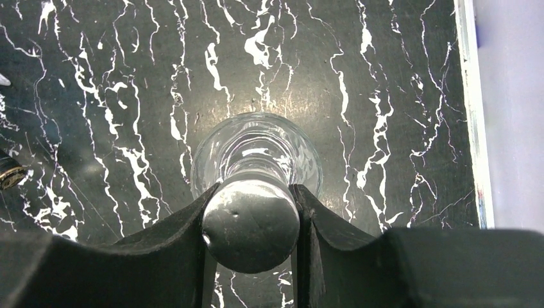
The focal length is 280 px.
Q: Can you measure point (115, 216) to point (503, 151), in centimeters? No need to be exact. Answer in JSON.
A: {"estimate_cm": 48}
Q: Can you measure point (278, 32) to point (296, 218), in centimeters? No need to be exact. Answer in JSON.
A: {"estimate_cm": 27}
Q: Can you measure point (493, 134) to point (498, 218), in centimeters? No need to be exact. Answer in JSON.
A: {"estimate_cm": 11}
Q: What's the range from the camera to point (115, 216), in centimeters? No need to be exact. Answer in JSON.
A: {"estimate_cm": 32}
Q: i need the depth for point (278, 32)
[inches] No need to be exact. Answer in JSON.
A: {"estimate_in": 12}
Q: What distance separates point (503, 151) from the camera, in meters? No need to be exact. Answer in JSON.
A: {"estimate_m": 0.34}
